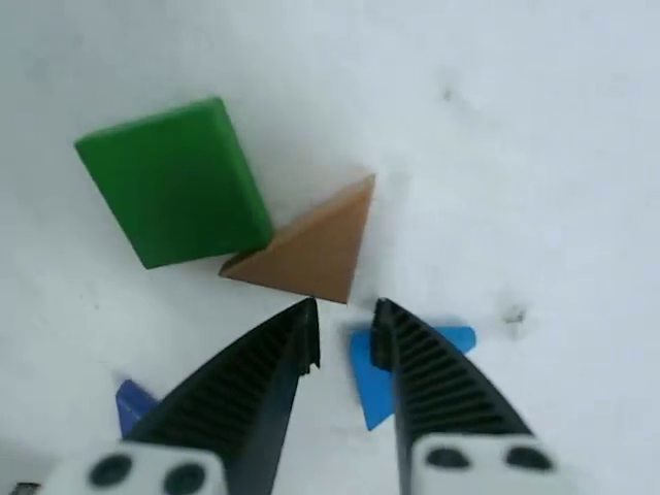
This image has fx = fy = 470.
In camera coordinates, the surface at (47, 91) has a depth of 11.0 centimeters.
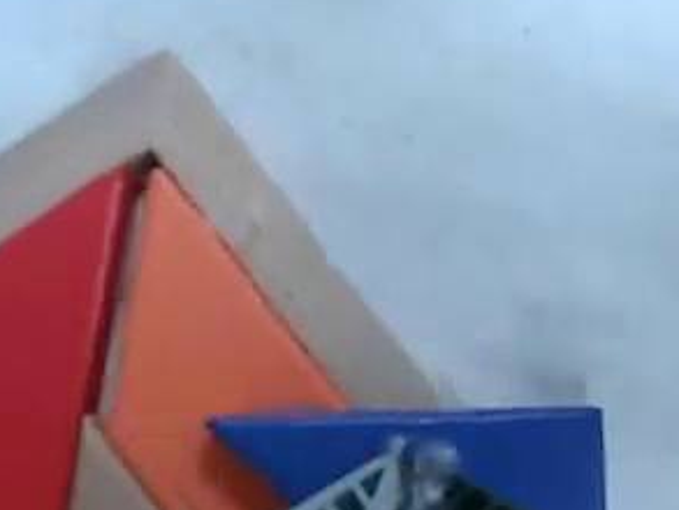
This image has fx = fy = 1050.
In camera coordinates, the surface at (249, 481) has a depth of 12.5 centimeters.
